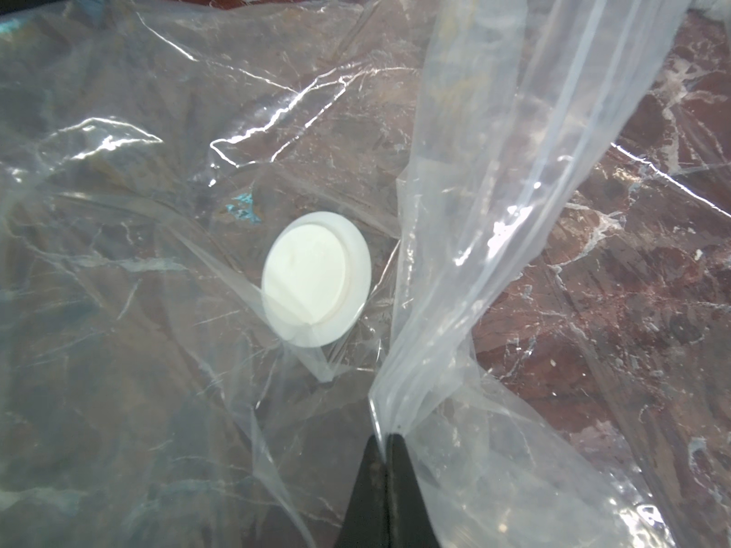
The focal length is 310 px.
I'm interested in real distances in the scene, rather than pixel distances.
The distance from point 238,316 to point 690,281 is 256 millimetres.
Going straight from point 269,491 to point 342,503 covers 33 millimetres.
Along the camera's viewing axis, point 183,253 is 177 millimetres out.
The range from the camera to point 579,345 is 158 millimetres.
Depth-wise, point 690,281 exceeds point 269,491 by 27 millimetres.
